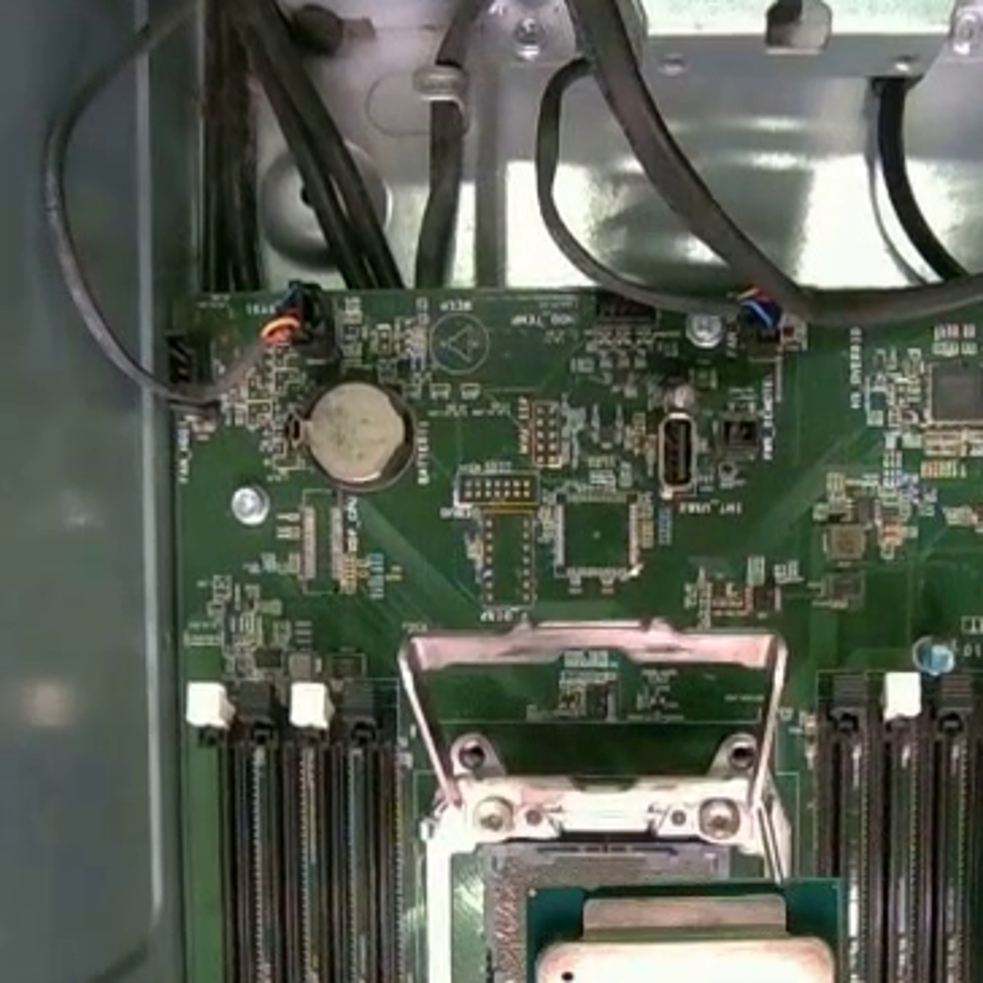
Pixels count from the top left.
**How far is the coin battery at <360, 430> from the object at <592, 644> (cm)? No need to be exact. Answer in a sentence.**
The real-world distance between the coin battery at <360, 430> and the object at <592, 644> is approximately 6 cm.

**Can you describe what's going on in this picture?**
This is a view inside an open computer case, looking at a green circuit board. Black cables run across the top, and long memory slots stand on both sides of an open processor socket. A processor with a metal top sits over the socket area.

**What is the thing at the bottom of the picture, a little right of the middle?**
It is a computer processor with a metal lid on a green board.

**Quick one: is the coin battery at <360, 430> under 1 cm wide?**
No

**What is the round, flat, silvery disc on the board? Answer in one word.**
Battery

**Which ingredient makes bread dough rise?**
Yeast

